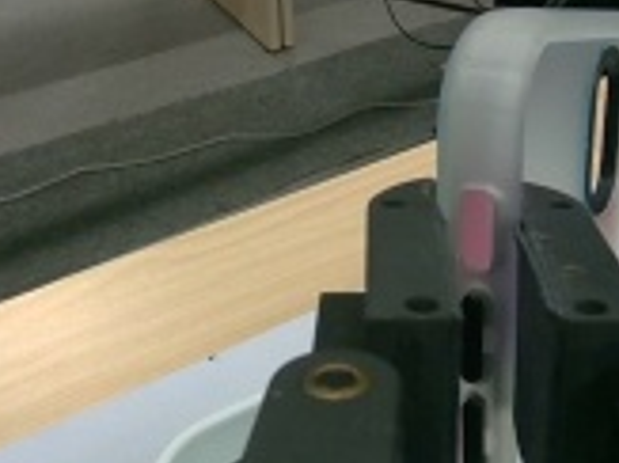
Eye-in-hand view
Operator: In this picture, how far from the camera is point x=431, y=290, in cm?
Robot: 8.3 cm.
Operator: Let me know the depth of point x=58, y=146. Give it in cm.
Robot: 155.6 cm.
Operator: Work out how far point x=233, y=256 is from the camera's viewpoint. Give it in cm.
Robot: 41.8 cm.
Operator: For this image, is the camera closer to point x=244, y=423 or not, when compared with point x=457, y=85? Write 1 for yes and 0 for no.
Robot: 0
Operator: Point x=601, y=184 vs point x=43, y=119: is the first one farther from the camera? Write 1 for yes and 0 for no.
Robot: 0
